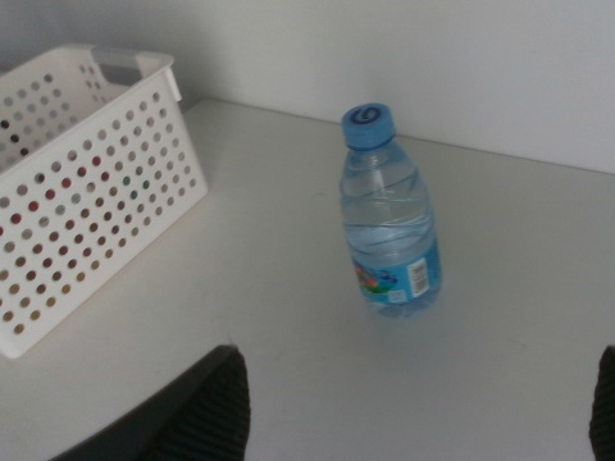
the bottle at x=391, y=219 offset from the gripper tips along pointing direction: 10 in
